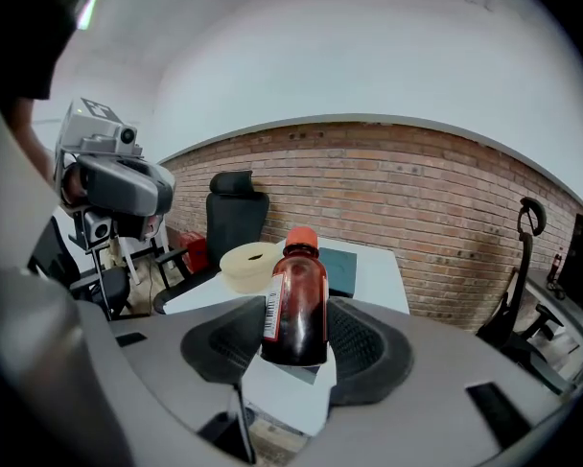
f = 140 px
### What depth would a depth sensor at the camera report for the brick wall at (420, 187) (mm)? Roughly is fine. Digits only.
601

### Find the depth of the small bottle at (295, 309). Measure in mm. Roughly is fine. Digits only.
92

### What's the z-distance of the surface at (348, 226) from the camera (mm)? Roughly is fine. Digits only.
837

